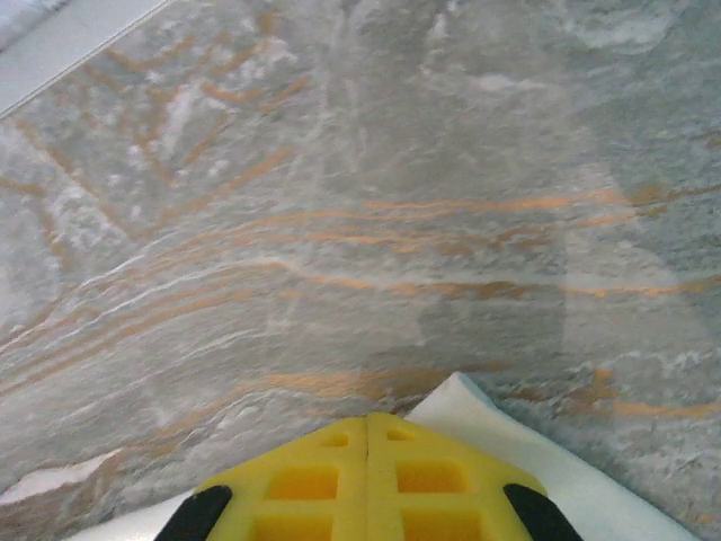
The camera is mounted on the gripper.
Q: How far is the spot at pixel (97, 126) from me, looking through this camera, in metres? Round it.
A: 0.13 m
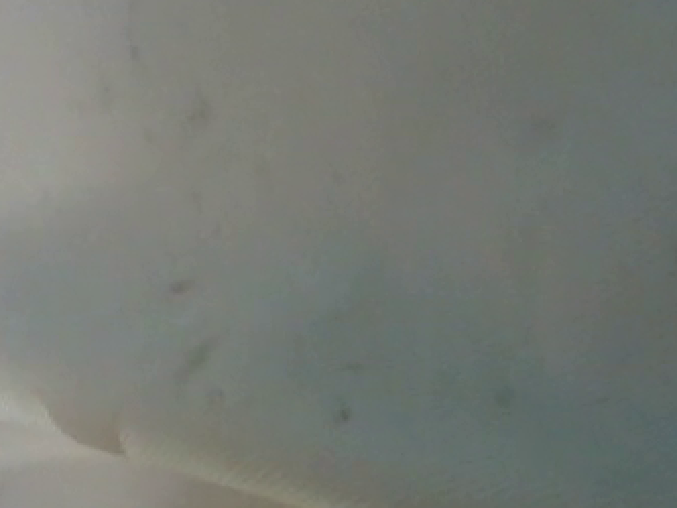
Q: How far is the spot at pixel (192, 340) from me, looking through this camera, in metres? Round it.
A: 0.10 m
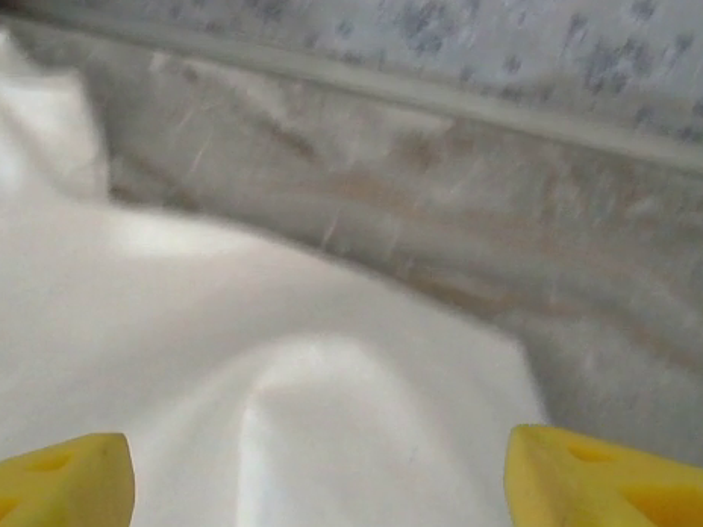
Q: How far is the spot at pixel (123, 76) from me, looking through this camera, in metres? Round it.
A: 0.42 m
